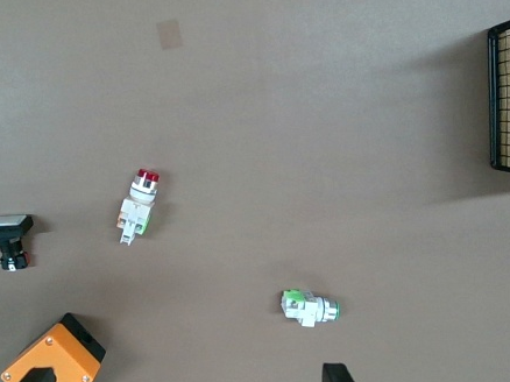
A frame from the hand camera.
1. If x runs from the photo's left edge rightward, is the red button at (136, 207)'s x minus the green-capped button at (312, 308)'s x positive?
no
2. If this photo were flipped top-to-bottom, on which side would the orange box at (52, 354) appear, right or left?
left
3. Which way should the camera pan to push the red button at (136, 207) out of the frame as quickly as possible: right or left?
right
